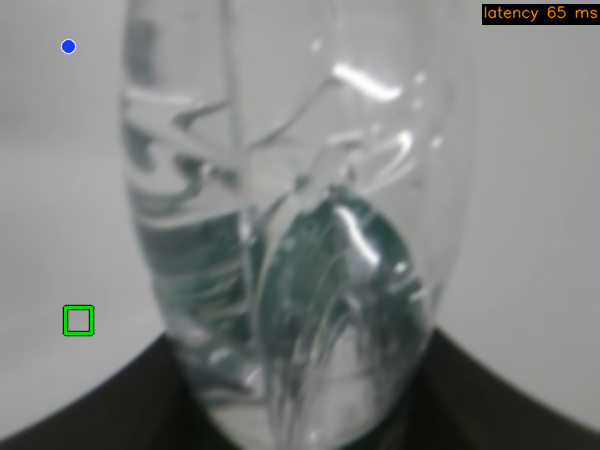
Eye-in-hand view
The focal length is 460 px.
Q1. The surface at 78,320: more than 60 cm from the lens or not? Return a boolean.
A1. False

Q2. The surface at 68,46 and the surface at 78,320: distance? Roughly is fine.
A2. 15 cm.

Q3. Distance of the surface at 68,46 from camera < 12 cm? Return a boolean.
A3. False

